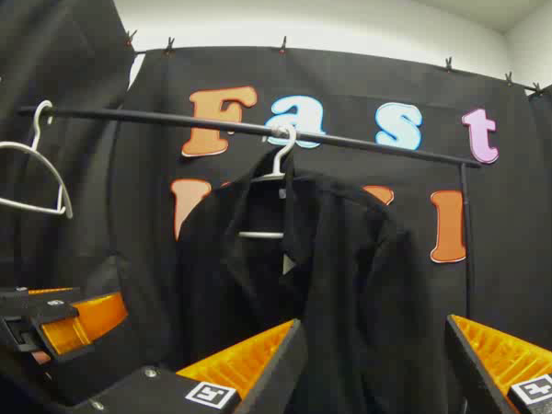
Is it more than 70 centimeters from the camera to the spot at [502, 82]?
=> yep
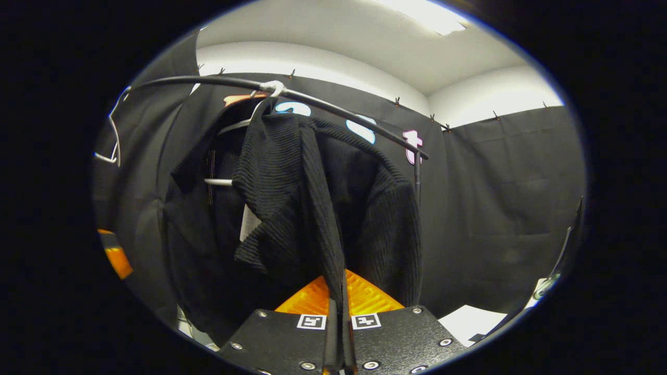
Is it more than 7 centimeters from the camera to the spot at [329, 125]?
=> yep
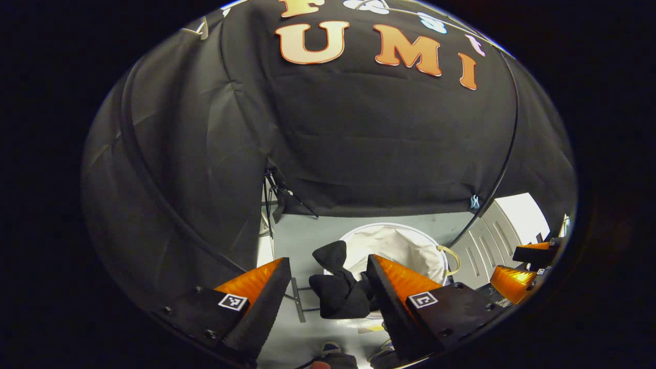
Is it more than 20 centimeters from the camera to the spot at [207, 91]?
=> yep
